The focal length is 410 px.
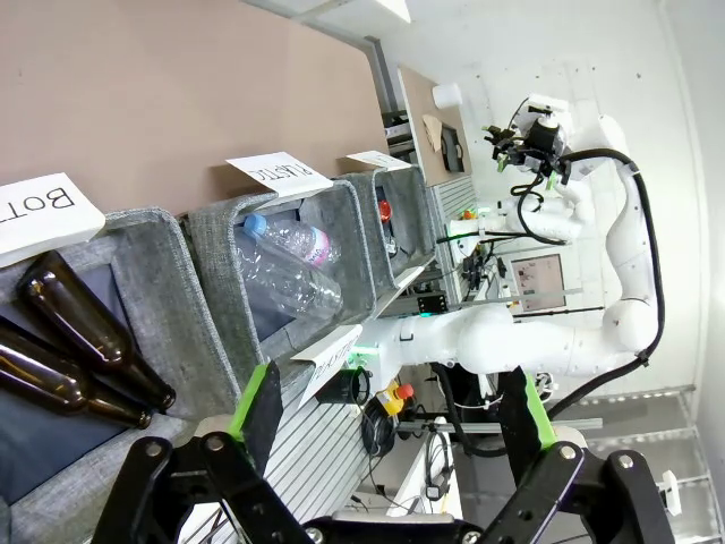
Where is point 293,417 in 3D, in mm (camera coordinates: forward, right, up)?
(738, -145, -236)

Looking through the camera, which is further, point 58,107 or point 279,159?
point 279,159

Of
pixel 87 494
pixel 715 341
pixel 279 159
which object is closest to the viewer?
pixel 87 494

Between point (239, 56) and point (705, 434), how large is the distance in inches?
143.97

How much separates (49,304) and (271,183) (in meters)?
0.281

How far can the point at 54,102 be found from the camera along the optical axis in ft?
0.913

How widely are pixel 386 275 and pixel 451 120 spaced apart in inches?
67.50

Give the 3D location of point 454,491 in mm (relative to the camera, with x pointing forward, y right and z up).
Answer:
(1331, 302, -714)

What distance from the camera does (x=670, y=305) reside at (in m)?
2.608

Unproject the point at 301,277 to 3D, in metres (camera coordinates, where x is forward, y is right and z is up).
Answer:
(0.597, -0.102, 0.023)

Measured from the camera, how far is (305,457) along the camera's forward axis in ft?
2.489

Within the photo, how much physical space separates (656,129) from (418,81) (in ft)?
6.307

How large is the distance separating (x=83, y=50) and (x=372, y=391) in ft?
2.821

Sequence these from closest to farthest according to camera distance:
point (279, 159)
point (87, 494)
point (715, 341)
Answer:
point (87, 494) → point (279, 159) → point (715, 341)

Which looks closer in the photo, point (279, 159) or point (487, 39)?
point (279, 159)

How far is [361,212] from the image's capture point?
0.642 meters

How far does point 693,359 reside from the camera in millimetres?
2606

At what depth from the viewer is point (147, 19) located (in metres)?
0.368

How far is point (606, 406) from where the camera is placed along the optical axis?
297.3cm

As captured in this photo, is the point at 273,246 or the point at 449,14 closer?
the point at 273,246

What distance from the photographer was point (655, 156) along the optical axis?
92.61 inches

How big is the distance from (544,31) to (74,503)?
3.328 m

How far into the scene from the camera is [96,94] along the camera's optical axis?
12.70 inches
